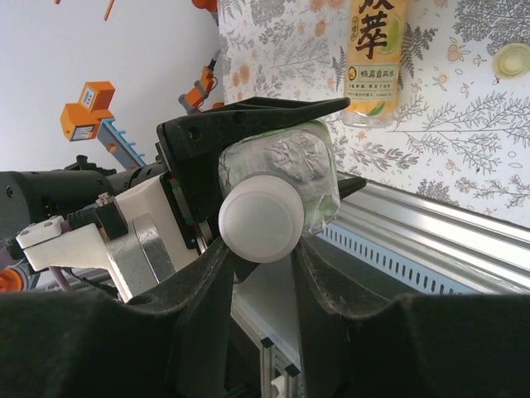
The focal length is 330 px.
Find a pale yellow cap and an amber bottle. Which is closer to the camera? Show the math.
Pale yellow cap: pixel (511, 58), depth ≈ 30.0 cm
Amber bottle: pixel (377, 50), depth ≈ 35.5 cm
Comparison: 30.0 < 35.5
Answer: pale yellow cap
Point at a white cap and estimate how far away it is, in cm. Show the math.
Position in the image: (261, 220)
Opposite edges: (261, 175), (261, 262)
Size in pixels = 262 − 175 = 87 px
Real size ≈ 3.3 cm
Distance from the camera = focal length × real size / size in pixels = 330 × 3.3 / 87 = 12.5 cm
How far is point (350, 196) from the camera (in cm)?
51.1
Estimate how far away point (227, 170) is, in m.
0.164
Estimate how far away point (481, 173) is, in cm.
34.4
